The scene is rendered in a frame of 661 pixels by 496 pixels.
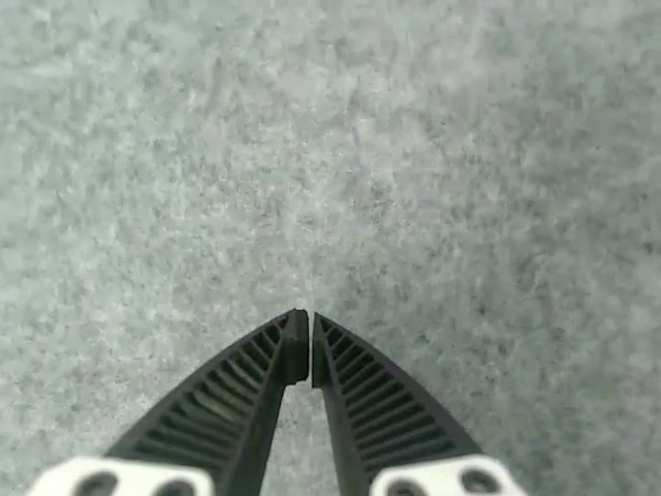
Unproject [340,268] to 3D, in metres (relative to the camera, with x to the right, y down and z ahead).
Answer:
(0.000, 0.006, 0.151)

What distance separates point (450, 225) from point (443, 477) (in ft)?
0.300

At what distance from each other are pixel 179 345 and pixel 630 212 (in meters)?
0.150

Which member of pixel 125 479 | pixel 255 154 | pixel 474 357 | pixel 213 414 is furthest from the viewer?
pixel 255 154

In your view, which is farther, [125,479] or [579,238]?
[579,238]

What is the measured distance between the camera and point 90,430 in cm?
14.6

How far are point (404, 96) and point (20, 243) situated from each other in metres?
0.141

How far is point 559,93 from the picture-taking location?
158mm

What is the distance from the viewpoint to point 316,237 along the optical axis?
0.505ft

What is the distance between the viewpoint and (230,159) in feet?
0.530

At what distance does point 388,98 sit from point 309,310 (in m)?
0.078

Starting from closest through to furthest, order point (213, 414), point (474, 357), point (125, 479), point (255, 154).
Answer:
point (125, 479)
point (213, 414)
point (474, 357)
point (255, 154)

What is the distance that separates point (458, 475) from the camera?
0.074 metres

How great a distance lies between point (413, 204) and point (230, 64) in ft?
0.275

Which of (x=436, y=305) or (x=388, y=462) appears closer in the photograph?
(x=388, y=462)

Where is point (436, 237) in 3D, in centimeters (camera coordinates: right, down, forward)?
(3.1, -0.4, 15.1)

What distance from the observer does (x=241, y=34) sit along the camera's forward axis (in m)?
0.172

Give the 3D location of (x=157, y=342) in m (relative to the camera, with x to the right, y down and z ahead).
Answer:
(-0.059, 0.030, 0.150)

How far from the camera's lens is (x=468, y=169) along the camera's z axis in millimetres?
155

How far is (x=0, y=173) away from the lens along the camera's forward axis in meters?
0.166

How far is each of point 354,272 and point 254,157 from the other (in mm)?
53

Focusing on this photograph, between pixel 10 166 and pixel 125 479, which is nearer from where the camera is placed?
pixel 125 479

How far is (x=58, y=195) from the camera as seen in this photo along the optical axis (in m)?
0.163
